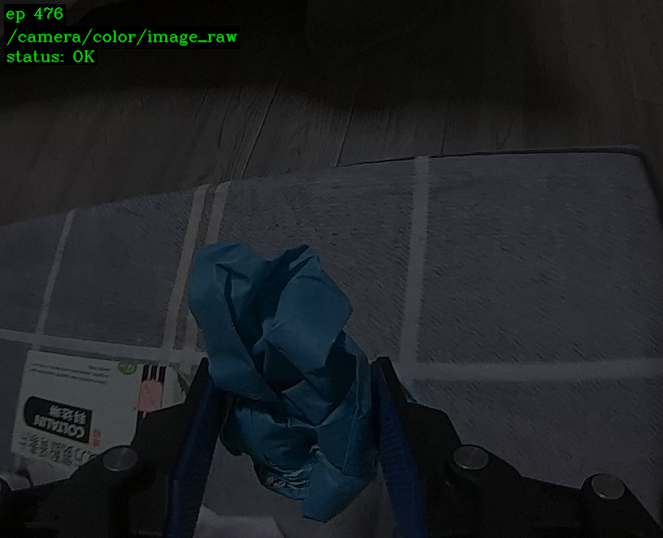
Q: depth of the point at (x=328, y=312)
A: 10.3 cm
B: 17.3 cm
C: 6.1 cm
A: A
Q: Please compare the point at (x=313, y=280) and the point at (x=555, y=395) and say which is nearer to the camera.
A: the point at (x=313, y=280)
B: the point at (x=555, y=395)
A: A
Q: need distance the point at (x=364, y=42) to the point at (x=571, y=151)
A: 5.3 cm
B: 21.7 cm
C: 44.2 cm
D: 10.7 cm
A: C
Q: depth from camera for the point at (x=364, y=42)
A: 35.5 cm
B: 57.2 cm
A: B
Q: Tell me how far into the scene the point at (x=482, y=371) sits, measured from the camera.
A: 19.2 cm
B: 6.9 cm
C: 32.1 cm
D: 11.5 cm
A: A
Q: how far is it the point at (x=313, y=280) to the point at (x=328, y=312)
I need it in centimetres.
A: 0.9 cm.
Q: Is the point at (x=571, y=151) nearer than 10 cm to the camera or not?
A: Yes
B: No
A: B
